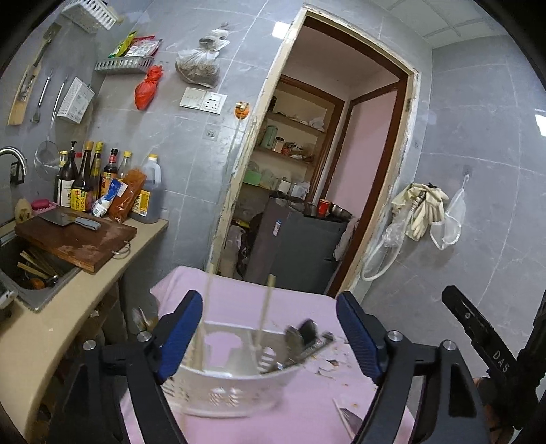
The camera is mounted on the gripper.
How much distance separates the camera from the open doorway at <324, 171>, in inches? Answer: approximately 79.6 inches
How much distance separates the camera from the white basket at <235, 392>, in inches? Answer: approximately 7.1 inches
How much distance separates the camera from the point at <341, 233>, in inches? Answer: approximately 54.6 inches
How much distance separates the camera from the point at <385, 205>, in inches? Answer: approximately 36.6 inches
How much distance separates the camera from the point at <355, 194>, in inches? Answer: approximately 58.5 inches
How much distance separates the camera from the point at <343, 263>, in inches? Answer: approximately 45.3 inches
